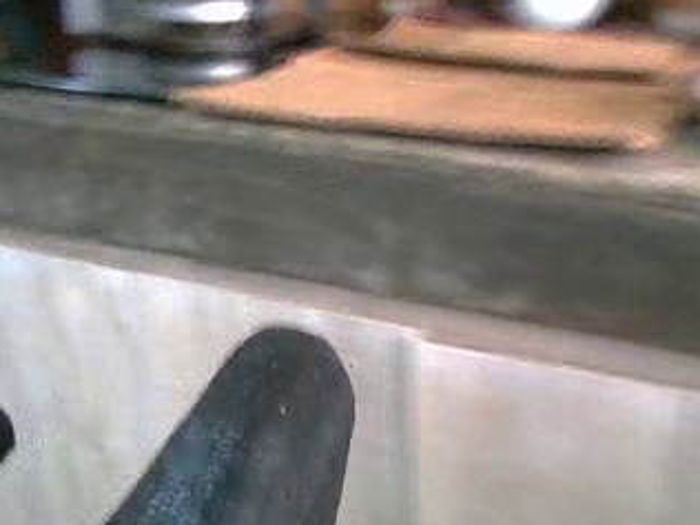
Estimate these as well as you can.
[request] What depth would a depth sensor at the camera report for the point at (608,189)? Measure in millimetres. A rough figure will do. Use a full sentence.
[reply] Along the camera's viewing axis, the point at (608,189) is 399 millimetres out.
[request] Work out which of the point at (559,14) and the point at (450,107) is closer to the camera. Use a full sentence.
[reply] Between the point at (559,14) and the point at (450,107), the one that comes first in depth is the point at (450,107).
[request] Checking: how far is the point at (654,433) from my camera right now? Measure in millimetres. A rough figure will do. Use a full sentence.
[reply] The distance between the lens and the point at (654,433) is 417 millimetres.
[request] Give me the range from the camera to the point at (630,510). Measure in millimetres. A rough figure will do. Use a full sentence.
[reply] From where the picture was taken, the point at (630,510) is about 440 millimetres away.
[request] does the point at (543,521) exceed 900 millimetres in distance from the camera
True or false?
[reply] false
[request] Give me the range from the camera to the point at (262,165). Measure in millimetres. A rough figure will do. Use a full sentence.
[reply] The distance between the lens and the point at (262,165) is 484 millimetres.
